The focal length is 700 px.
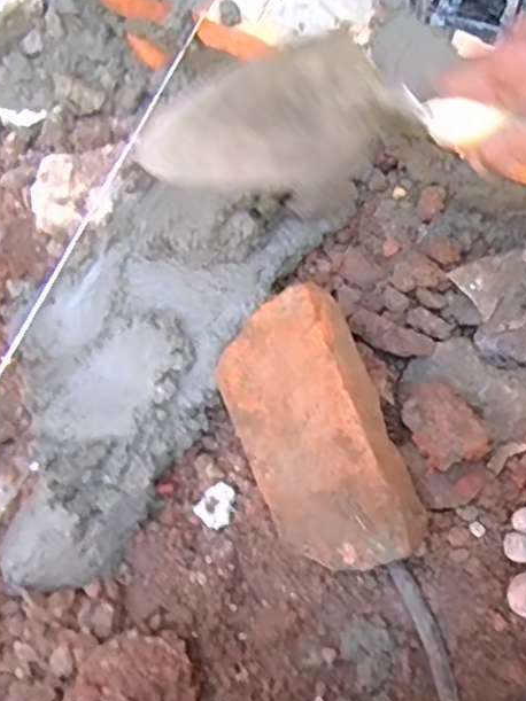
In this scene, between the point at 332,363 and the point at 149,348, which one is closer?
the point at 332,363

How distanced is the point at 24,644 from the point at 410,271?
1.284 ft

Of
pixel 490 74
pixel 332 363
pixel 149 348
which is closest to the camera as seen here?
pixel 490 74

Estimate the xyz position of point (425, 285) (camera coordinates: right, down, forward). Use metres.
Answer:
(0.126, -0.051, 0.535)

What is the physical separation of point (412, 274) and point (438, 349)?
0.202ft

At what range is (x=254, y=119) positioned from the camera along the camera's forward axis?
0.41 metres

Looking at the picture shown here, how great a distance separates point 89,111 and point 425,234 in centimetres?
32.4

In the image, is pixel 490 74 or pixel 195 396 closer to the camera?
pixel 490 74

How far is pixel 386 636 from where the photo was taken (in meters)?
0.50

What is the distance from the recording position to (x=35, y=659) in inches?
19.81

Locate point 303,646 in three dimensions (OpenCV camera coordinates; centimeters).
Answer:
(2.9, 21.1, 50.6)

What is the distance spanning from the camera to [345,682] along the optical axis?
500 mm

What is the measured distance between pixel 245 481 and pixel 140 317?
0.15 metres

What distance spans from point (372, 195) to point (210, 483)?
26.7 cm

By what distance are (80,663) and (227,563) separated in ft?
0.38

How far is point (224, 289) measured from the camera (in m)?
0.54

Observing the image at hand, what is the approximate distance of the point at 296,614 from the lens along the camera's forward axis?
0.51m

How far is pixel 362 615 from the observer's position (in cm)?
50.4

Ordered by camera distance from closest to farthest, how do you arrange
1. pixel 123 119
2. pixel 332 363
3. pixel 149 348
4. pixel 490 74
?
pixel 490 74
pixel 332 363
pixel 149 348
pixel 123 119

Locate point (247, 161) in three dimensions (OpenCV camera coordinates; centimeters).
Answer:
(-0.9, -11.6, 42.4)

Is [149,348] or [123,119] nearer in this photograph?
[149,348]

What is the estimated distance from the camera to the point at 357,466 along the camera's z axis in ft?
1.51

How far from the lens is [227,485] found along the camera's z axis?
0.54 metres
